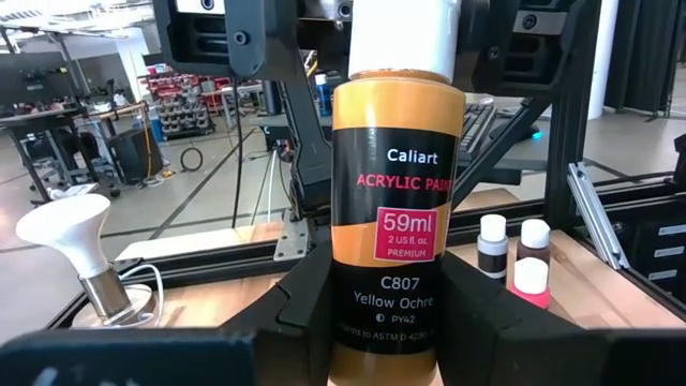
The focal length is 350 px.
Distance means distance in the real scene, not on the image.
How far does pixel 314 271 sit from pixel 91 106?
4.80 m

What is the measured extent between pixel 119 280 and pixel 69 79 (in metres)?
4.17

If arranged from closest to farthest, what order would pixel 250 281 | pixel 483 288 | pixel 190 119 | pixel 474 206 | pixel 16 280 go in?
pixel 483 288 → pixel 250 281 → pixel 474 206 → pixel 16 280 → pixel 190 119

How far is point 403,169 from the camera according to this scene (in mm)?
79

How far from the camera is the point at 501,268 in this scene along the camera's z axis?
402 millimetres

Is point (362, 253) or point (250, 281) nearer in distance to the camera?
point (362, 253)

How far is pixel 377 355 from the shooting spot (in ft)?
0.27

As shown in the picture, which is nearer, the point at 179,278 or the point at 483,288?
the point at 483,288

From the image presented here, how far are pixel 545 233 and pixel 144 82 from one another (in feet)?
17.32

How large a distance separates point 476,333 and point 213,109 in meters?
5.39

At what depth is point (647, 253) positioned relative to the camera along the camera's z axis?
534mm

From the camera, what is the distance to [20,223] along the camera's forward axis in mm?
398

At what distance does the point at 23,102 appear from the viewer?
3.25 meters

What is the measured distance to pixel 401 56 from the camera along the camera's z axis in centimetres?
7.9

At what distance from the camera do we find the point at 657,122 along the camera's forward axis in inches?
136.91

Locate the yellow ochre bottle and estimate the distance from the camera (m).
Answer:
(397, 216), 0.080 m

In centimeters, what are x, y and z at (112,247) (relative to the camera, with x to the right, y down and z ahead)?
(-180.8, 39.5, 265.7)

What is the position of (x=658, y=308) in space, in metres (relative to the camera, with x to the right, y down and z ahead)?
(0.333, 0.119, 0.366)
